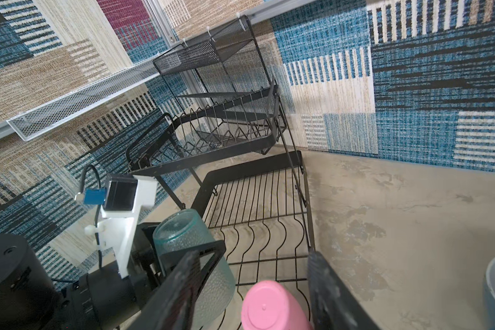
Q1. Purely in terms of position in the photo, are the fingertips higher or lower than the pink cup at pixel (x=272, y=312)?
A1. Higher

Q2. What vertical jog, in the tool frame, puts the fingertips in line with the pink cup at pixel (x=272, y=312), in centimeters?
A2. Down: 17cm

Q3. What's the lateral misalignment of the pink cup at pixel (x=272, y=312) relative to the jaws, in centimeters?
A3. Right: 2cm

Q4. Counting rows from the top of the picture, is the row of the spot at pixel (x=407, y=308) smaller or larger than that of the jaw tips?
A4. Larger

